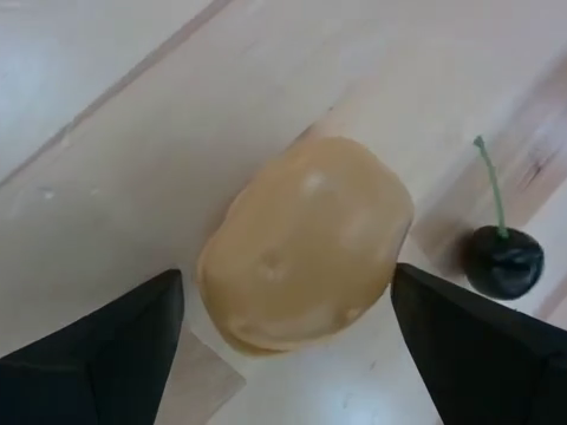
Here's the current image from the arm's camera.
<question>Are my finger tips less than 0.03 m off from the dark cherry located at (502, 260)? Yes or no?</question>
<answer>no</answer>
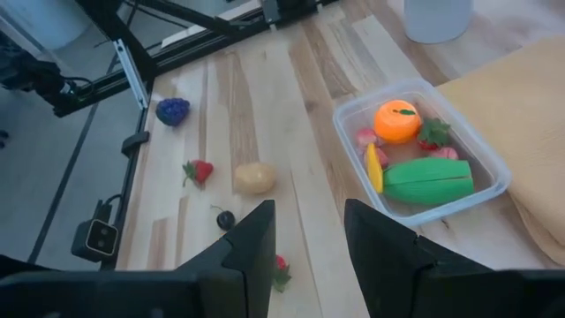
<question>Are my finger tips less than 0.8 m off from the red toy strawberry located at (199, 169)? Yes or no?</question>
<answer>yes</answer>
